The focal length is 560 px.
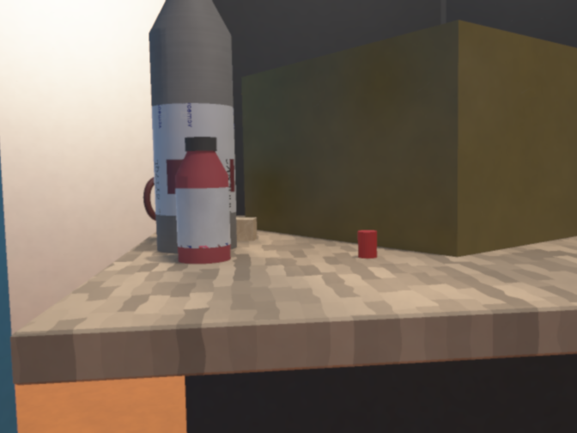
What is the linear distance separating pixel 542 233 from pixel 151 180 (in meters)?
0.49

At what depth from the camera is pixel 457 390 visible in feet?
4.25

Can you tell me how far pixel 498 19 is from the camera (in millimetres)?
975

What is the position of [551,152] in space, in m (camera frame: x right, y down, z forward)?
(0.294, -0.072, 0.621)

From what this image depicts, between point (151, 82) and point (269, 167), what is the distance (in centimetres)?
22.4

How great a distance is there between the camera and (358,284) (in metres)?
0.42

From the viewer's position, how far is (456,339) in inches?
13.09

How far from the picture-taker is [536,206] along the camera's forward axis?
0.61m

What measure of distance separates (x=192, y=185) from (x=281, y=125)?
0.26 m

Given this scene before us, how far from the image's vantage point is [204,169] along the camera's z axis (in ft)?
1.71

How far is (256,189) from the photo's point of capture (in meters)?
0.81

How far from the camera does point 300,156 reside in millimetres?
717

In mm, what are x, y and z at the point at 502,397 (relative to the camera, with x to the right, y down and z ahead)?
(502, 424, 1306)

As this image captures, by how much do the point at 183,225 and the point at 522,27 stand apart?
2.447ft

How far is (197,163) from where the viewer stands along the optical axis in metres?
0.52

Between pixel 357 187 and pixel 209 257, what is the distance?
0.20 m

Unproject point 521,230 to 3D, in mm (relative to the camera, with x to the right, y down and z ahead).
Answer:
(249, 15, 594)
